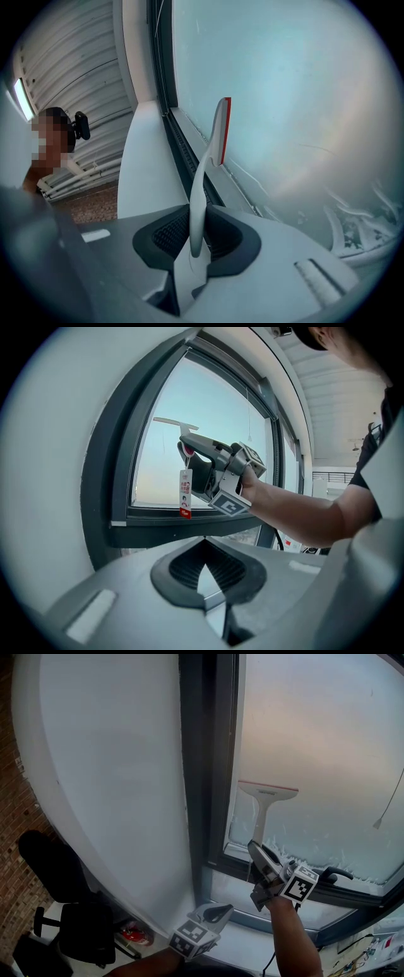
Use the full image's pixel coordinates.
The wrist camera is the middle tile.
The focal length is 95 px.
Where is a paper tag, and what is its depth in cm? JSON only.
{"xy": [185, 494], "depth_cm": 18.3}
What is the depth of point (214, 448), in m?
0.164
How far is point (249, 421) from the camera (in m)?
0.488
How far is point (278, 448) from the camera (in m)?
0.565
